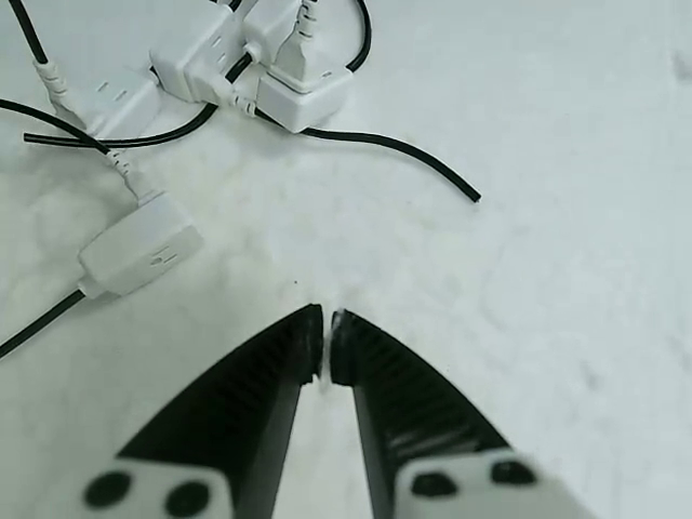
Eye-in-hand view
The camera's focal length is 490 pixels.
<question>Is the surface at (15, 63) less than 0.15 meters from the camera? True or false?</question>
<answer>false</answer>
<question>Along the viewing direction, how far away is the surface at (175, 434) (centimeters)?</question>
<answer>8.8 centimeters</answer>
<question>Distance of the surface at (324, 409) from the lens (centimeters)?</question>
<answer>21.3 centimeters</answer>
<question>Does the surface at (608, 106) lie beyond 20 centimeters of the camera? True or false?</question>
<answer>true</answer>
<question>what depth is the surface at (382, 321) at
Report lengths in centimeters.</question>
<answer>23.1 centimeters</answer>
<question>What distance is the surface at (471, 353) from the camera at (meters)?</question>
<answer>0.226 meters</answer>
